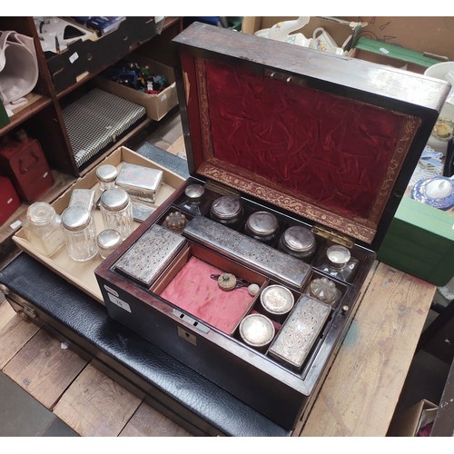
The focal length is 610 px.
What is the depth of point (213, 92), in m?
0.726
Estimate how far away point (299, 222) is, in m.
0.760
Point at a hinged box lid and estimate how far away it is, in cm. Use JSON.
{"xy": [304, 126], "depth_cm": 69.3}
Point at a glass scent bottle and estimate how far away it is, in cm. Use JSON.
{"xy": [44, 228], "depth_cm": 79.7}
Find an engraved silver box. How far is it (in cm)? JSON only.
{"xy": [300, 331], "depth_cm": 66.2}
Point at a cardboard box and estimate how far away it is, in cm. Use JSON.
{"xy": [62, 202], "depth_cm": 86.4}
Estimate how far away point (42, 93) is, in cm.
103.9
